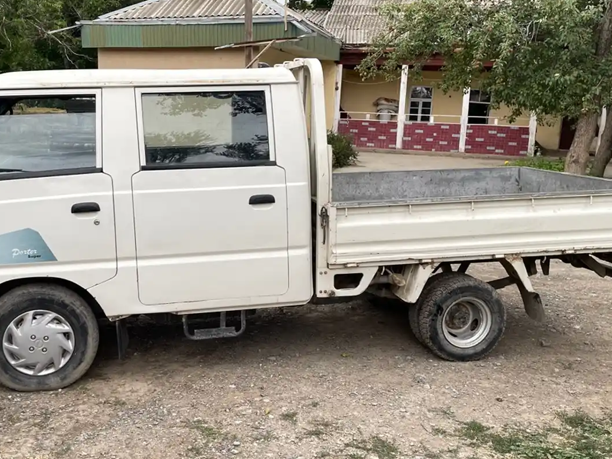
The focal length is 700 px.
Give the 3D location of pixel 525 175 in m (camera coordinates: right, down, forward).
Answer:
(2.04, -0.51, 6.70)

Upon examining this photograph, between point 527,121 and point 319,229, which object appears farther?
point 527,121

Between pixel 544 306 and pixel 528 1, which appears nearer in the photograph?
pixel 544 306

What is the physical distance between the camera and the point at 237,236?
4.62m

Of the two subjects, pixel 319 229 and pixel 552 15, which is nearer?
pixel 319 229

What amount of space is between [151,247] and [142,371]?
1022mm

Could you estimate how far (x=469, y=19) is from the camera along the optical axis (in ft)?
41.8

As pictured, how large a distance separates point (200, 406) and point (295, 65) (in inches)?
99.7

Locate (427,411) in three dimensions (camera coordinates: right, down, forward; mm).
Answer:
(765, 1155, 4511)

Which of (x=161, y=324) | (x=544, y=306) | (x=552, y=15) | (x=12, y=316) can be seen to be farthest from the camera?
(x=552, y=15)

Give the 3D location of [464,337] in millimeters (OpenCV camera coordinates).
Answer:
(1200, 822, 5421)

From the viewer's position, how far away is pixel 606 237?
5.25 metres

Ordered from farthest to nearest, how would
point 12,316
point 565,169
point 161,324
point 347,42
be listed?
point 347,42 > point 565,169 > point 161,324 > point 12,316

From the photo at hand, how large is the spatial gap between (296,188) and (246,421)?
5.03 feet

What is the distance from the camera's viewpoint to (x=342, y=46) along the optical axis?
880 inches

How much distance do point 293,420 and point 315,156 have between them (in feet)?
5.77

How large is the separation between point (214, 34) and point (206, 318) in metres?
13.1

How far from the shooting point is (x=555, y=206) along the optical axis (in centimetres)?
514

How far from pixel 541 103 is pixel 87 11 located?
20.6 meters

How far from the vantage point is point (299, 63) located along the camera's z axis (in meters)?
5.10

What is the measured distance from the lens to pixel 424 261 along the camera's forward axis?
498 cm

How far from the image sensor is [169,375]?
16.1 feet

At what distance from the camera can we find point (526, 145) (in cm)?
2286
